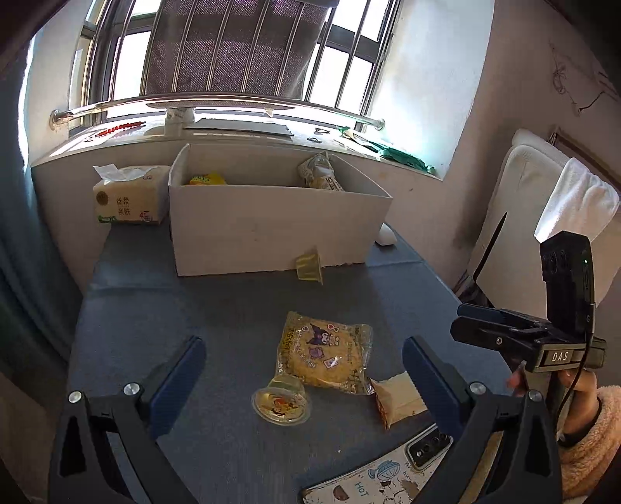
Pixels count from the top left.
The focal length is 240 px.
- depth check: the round biscuit at [324, 352] vs the blue fabric table at [217, 301], which is farther
1) the round biscuit
2) the blue fabric table
- 2
- Which is further into the scene, the spot at pixel [197, 204] or the spot at pixel [203, 117]?
1) the spot at pixel [197, 204]
2) the spot at pixel [203, 117]
- 2
- Measure how much further back the spot at pixel [326, 332] is relative to the spot at pixel [436, 403].
1) 32 centimetres
2) 17 centimetres
3) 9 centimetres
4) 5 centimetres
- 2
- Estimate how far the round biscuit at [324, 352] lies from the spot at pixel [142, 270] in the physical scene.
1) 25 centimetres
2) 13 centimetres
- 1
- Looking at this photo, what's the depth of the spot at pixel [479, 183]?
1) 217 centimetres
2) 373 centimetres
3) 73 centimetres
4) 126 centimetres
- 3
- Can you tell how far the spot at pixel [142, 270] is from the camera?
1) 26 centimetres
2) 12 centimetres
- 1
- Tell me if the spot at pixel [322, 251] is beyond 62 centimetres from the camera.
1) No
2) Yes
- 1
